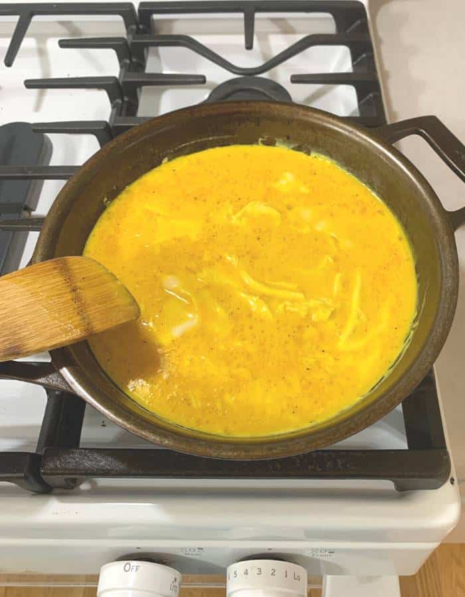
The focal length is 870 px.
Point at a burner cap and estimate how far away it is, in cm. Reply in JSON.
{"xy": [249, 90], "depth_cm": 76.6}
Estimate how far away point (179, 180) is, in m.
0.719
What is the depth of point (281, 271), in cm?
67.3
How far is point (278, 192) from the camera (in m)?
0.717
